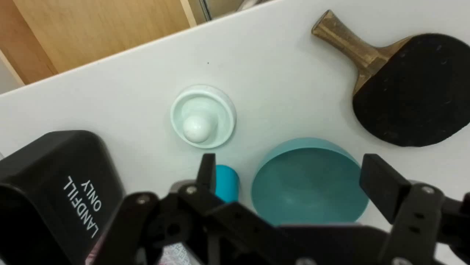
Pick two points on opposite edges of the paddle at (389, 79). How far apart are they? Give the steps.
True size ≈ 13.5 cm
Opposite edges: (377, 137), (398, 41)
Size in the image = √((398 − 377)² + (137 − 41)²) = 98 px
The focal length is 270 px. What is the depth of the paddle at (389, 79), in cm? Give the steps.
Depth = focal length × true size ÷ size in the image = 270 × 13.5 ÷ 98 = 37.2 cm
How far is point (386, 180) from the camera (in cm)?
13.2
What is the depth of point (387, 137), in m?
0.397
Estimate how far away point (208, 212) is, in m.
0.095
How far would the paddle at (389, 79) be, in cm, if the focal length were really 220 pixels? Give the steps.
Depth = focal length × true size ÷ size in the image = 220 × 13.5 ÷ 98 = 30.3 cm
